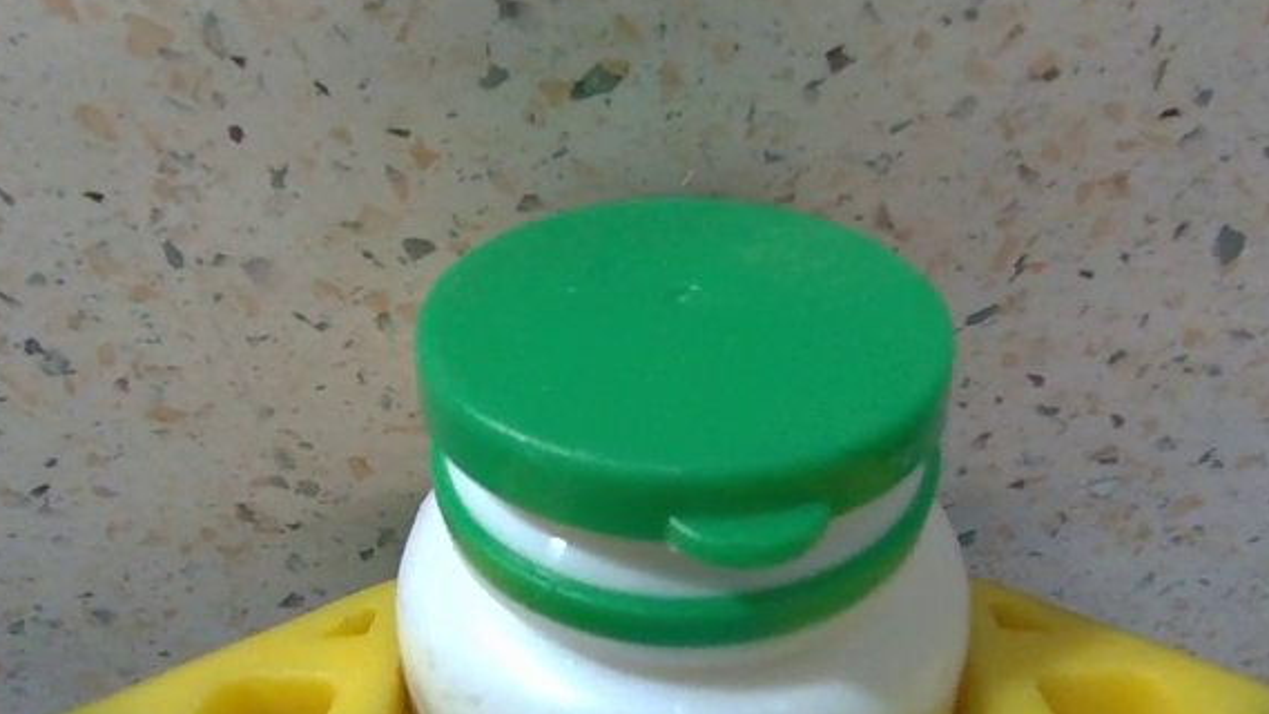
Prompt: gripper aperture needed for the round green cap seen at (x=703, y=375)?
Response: Probably around 0.039 metres.

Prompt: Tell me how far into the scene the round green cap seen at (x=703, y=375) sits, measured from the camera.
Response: Close to 0.059 metres.

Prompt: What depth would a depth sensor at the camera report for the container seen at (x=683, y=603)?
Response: 0.058 metres from the camera.

